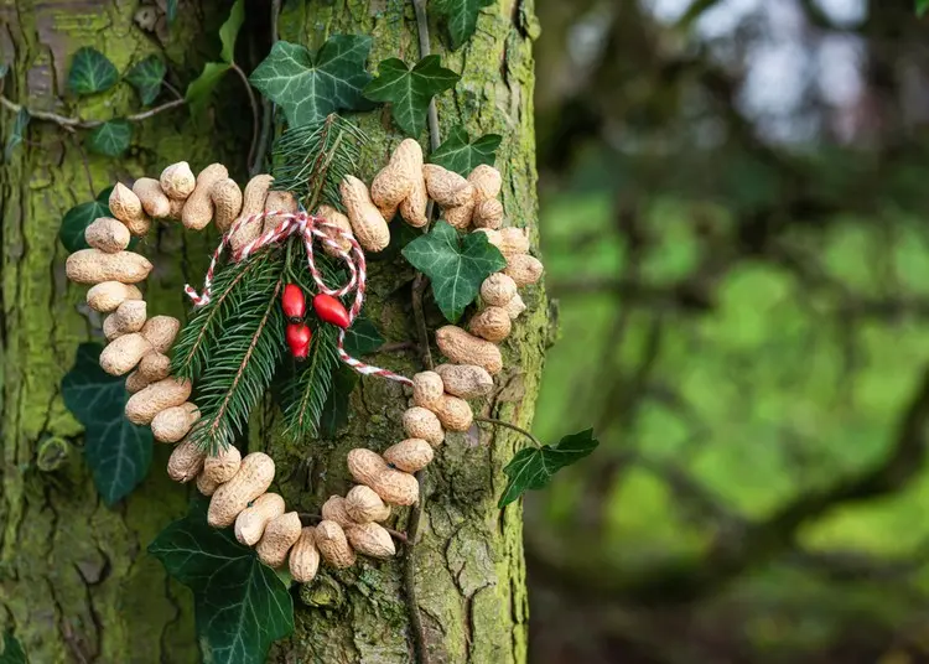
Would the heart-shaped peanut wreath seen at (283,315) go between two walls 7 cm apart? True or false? False
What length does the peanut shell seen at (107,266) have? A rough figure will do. 4 cm
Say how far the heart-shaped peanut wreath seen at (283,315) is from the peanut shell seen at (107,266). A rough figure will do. 8 cm
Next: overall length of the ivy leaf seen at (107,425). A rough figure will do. 8 cm
